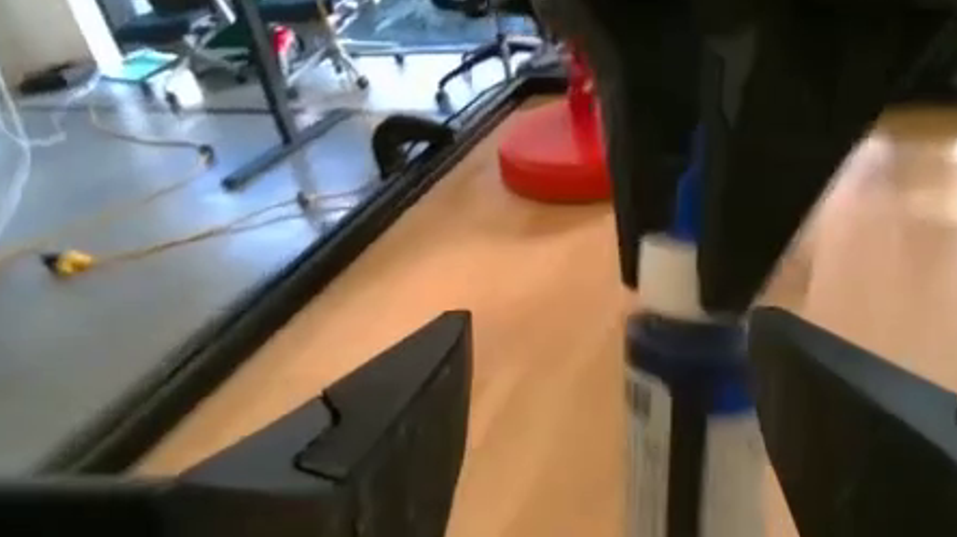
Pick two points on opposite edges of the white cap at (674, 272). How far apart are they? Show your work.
Real size: about 1.7 cm
Edge pixels: (674, 240), (674, 318)
Size in pixels = 318 - 240 = 78 px
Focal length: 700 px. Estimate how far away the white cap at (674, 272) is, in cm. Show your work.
Distance = focal length * real size / size in pixels = 700 * 1.7 / 78 = 15.3 cm
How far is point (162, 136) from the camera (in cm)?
368.8
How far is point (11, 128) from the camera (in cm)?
420.3
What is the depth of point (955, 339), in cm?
32.9
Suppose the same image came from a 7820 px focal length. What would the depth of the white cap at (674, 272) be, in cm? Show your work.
Distance = focal length * real size / size in pixels = 7820 * 1.7 / 78 = 170.4 cm
